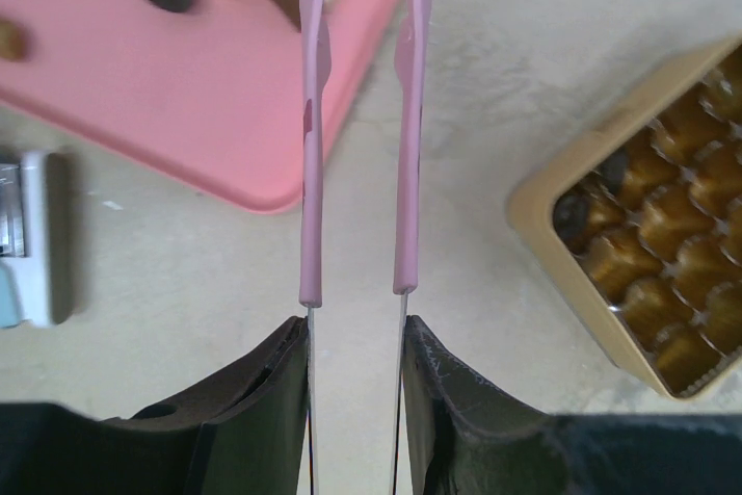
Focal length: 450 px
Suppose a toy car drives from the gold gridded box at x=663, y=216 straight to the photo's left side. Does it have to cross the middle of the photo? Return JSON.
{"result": "yes"}
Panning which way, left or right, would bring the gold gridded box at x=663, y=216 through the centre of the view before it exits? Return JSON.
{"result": "right"}
